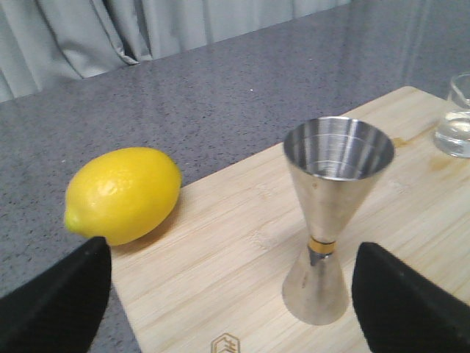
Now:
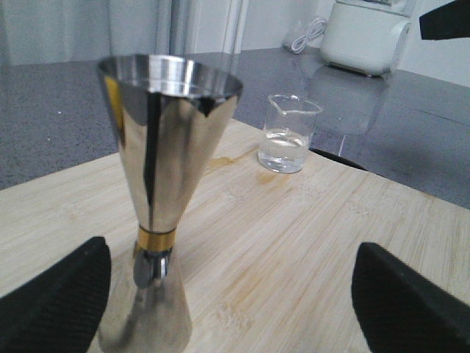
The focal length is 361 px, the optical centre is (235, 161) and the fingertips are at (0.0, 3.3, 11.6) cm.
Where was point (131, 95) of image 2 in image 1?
[303, 177]
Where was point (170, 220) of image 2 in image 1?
[331, 237]
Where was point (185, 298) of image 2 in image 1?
[344, 281]
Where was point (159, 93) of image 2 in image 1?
[321, 180]
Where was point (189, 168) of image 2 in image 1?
[344, 212]
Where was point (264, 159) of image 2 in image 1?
[441, 141]
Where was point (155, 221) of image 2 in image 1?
[320, 237]
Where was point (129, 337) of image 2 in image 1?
[303, 301]
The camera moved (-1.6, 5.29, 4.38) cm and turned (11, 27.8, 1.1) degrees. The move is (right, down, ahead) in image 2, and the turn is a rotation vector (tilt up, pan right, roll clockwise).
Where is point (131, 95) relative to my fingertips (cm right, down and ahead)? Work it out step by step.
Match in image 1: (303, 177)
Lens distortion: small
With the camera's turn undone = (303, 177) rotated by (-11, -27.8, -1.1) degrees = (124, 251)
Parallax in y = 251 - 95 = 156 px
Pixels from centre = 251 - 161 = 90 px
Depth = (focal length × move down - pixels from centre × move ahead) / parallax = (361 × 5.29 - 90 × 4.38) / 156 = (1909.69 - 394.2) / 156 = 1515.49 / 156 = 9.7 cm
Right of the camera = (x - centre x) × depth / focal length = (131 - 235) × 9.7 / 361 = -2.8 cm
Down from the camera = (y - centre y) × depth / focal length = (95 - 161) × 9.7 / 361 = -1.8 cm
From the fingertips = (right, down, depth) - fingertips = (-2.8, -1.8, 9.7) - (0.0, 3.3, 11.6) = (-2.8, -5.1, -1.9) cm
Between the fingers? no
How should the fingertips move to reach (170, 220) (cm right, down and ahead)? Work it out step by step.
Match in image 1: (331, 237)
Lens distortion: small
With the camera's turn undone = (331, 237) rotated by (-11, -27.8, -1.1) degrees = (154, 313)
Parallax in y = 313 - 220 = 93 px
Pixels from centre = 313 - 161 = 152 px
Depth = (focal length × move down - pixels from centre × move ahead) / parallax = (361 × 5.29 - 152 × 4.38) / 93 = (1909.69 - 665.76) / 93 = 1243.93 / 93 = 13.4 cm
Right of the camera = (x - centre x) × depth / focal length = (170 - 235) × 13.4 / 361 = -2.4 cm
Down from the camera = (y - centre y) × depth / focal length = (220 - 161) × 13.4 / 361 = 2.2 cm
From the fingertips = (right, down, depth) - fingertips = (-2.4, 2.2, 13.4) - (0.0, 3.3, 11.6) = (-2.4, -1.1, 1.8) cm
Between the fingers? no
